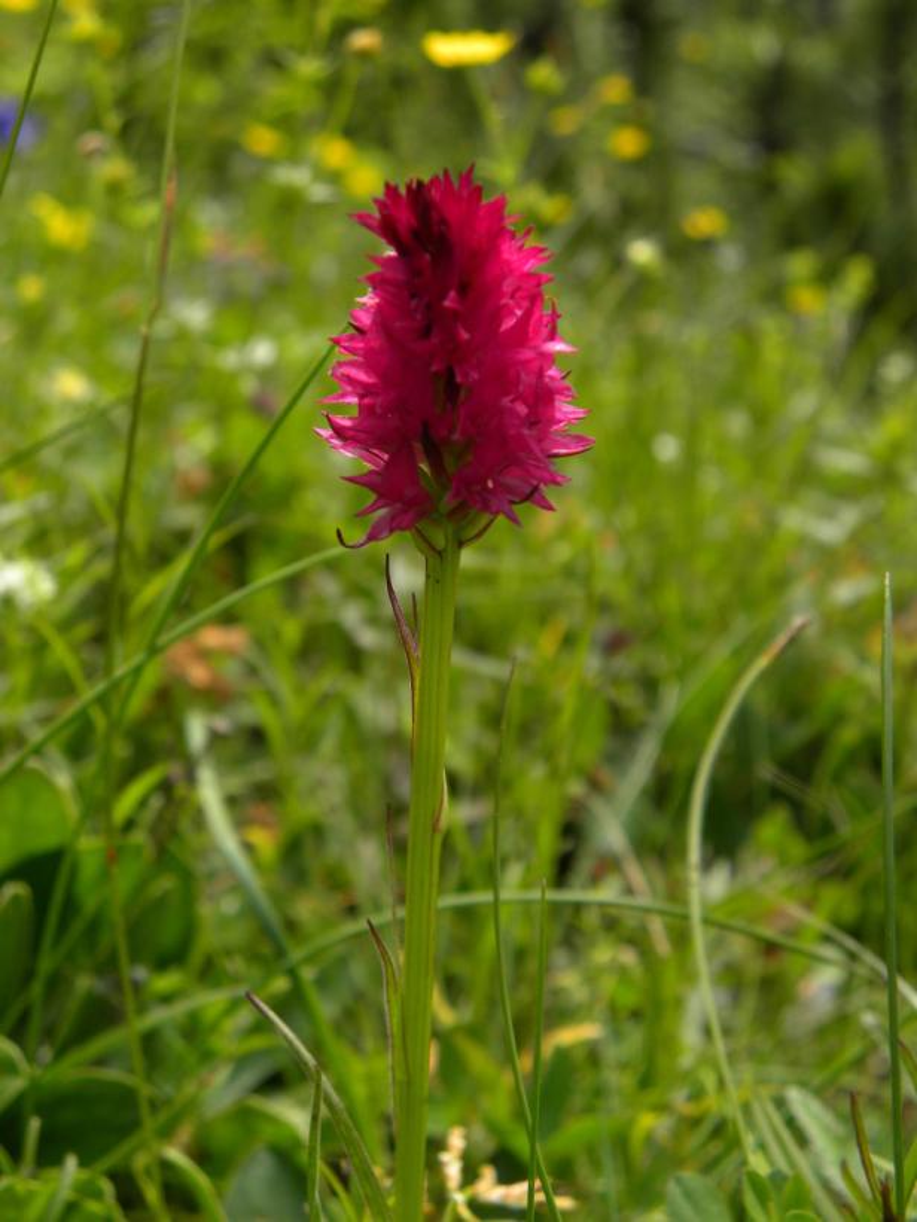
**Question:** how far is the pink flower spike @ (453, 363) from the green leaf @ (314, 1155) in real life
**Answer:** 0.097 meters.

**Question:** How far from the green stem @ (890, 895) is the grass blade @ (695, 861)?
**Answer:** 0.074 meters.

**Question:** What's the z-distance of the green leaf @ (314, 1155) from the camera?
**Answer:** 0.254 meters.

